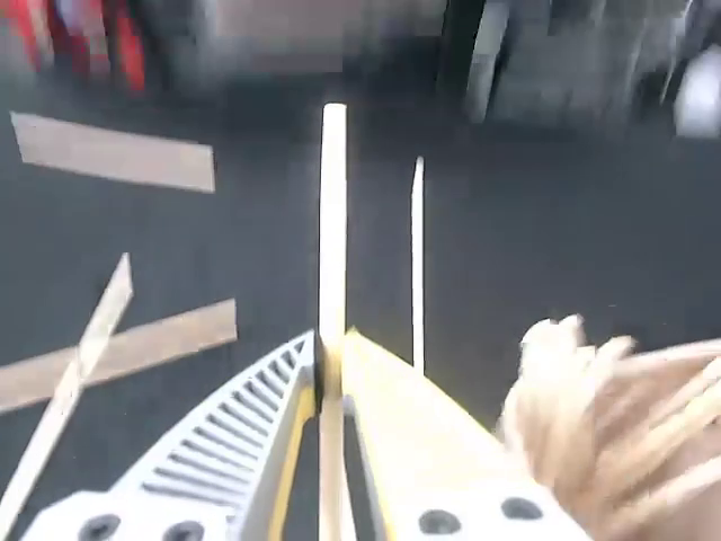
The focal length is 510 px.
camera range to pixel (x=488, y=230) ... 15.5 inches
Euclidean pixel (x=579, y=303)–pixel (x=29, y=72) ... 21.3 inches
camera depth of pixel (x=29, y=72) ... 19.9 inches
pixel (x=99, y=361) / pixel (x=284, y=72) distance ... 12.0 inches
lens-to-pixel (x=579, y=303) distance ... 14.2 inches
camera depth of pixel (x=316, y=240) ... 15.7 inches
